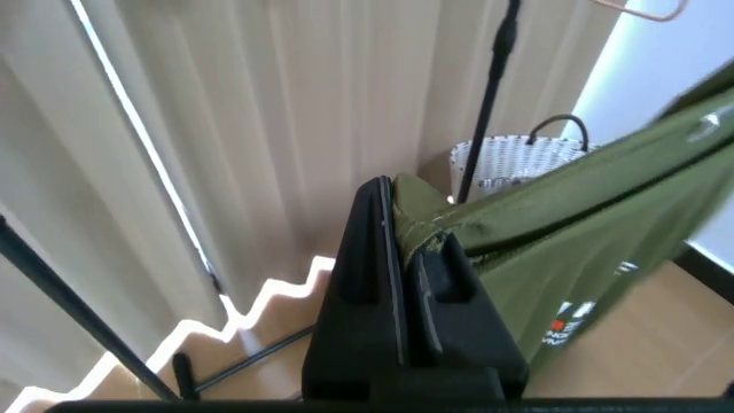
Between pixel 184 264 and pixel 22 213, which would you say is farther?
pixel 184 264

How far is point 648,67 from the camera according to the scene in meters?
1.168

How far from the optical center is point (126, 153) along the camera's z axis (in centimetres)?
63.6

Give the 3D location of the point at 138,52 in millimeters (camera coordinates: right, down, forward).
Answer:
(-323, -221, 541)

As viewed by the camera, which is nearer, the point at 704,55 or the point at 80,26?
the point at 80,26

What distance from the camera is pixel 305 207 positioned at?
934 mm

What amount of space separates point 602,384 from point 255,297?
0.960 m

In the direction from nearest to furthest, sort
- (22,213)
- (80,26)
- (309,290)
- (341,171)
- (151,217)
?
(80,26) < (22,213) < (151,217) < (341,171) < (309,290)

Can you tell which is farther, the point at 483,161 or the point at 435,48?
the point at 483,161

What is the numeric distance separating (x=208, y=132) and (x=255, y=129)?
9.1 centimetres

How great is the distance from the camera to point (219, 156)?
72.1 cm

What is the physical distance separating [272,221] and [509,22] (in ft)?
2.144

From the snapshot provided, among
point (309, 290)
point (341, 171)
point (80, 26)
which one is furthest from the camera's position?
point (309, 290)

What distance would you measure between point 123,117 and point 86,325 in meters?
0.319

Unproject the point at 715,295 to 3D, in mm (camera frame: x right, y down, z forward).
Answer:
(1102, 284, 1148)

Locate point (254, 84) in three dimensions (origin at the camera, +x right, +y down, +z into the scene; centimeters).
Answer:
(-19.1, -21.5, 66.8)

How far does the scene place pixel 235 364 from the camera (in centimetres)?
105.5

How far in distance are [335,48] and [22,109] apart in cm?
48.2

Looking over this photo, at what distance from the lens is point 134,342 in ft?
3.116

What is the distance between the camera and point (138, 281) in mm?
815

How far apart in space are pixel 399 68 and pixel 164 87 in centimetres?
45.1

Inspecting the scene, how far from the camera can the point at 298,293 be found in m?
1.171

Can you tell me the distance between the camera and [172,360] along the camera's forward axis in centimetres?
103.4
